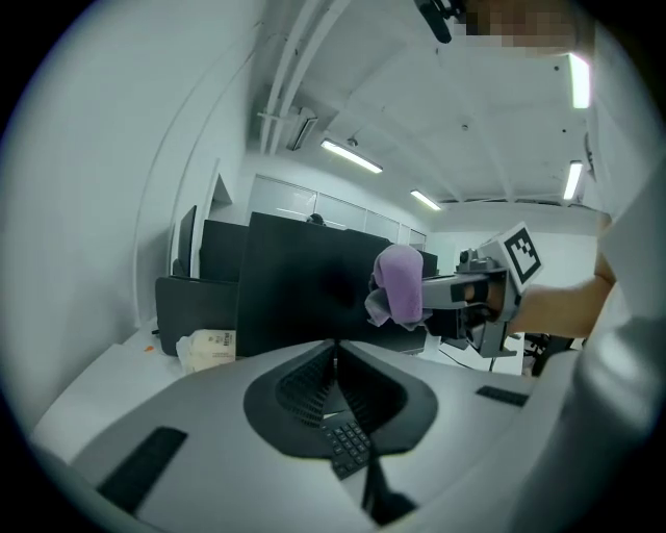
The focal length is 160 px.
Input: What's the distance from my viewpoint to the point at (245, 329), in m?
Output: 0.288
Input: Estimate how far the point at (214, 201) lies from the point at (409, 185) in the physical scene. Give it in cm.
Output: 466.9
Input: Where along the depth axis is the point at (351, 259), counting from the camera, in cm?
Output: 36.4
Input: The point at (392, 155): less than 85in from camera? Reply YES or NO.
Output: NO.
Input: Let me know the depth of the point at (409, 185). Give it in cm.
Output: 398.9
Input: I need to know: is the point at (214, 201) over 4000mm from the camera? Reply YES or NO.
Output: NO.
